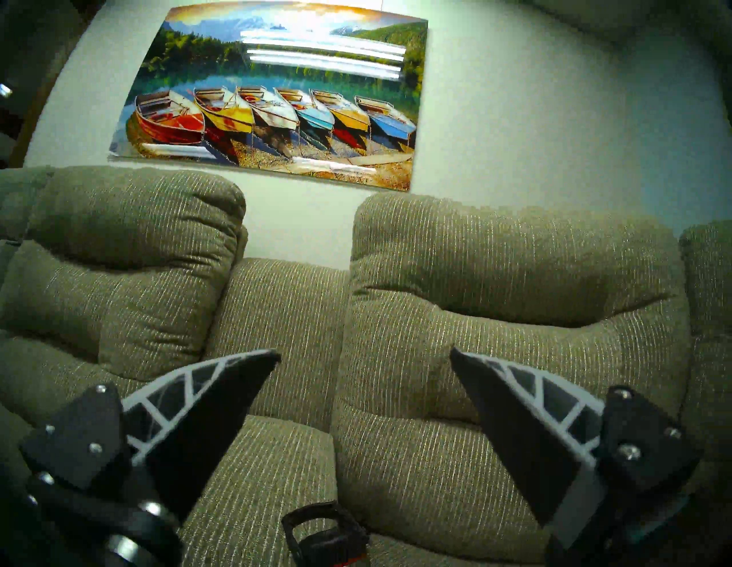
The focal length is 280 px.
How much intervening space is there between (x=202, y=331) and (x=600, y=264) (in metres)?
0.778

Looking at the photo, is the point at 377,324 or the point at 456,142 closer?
the point at 377,324

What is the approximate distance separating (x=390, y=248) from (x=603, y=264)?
398 millimetres

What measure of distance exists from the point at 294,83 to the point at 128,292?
923 millimetres

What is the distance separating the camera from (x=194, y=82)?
3.086ft

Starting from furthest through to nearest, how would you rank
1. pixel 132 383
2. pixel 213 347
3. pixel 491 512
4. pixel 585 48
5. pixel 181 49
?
pixel 585 48 → pixel 181 49 → pixel 213 347 → pixel 132 383 → pixel 491 512

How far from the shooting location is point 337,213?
0.963 metres

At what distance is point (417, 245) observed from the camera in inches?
21.37

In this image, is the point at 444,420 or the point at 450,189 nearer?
the point at 444,420

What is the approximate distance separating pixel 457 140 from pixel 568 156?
492mm

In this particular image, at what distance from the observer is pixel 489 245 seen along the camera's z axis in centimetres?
50.5

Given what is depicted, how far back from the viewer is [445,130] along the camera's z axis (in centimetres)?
100.0

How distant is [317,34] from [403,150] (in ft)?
1.976

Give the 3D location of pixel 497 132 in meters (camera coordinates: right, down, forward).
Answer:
(0.525, -0.567, 1.009)

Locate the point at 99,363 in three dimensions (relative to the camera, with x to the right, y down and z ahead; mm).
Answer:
(-500, 164, 441)

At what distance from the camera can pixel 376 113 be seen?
38.74 inches

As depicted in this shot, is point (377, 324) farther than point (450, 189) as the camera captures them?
No

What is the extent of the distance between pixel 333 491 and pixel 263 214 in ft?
2.820

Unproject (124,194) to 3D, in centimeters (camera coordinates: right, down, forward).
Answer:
(-50.7, -17.9, 51.7)

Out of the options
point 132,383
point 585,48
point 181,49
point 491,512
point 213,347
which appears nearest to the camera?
point 491,512

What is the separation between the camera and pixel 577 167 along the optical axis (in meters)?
1.015

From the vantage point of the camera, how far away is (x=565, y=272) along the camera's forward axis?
0.464m

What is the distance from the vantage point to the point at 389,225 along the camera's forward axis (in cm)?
58.0
